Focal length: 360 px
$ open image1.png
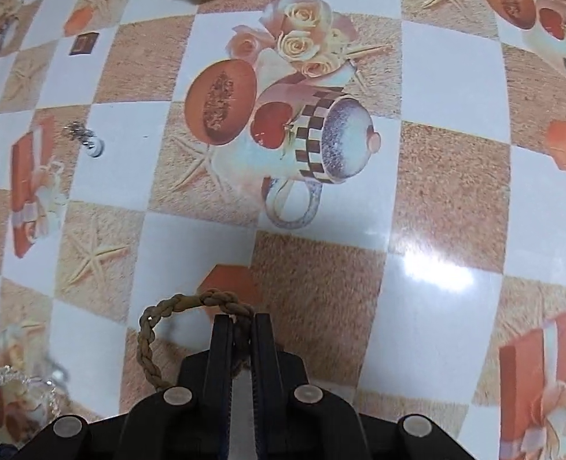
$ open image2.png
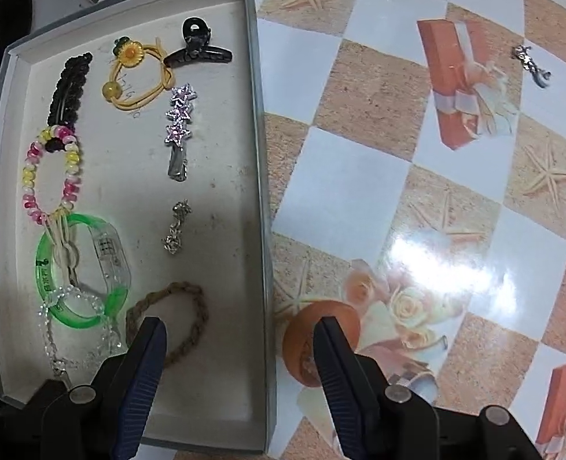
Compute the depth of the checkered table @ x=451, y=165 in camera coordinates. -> Maybe 7.6 in.
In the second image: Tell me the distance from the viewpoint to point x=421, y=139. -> About 7.8 in from the camera.
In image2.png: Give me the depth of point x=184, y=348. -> About 8.0 in from the camera.
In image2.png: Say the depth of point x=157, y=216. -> Close to 8.2 in.
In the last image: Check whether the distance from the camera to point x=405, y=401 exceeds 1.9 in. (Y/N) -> Y.
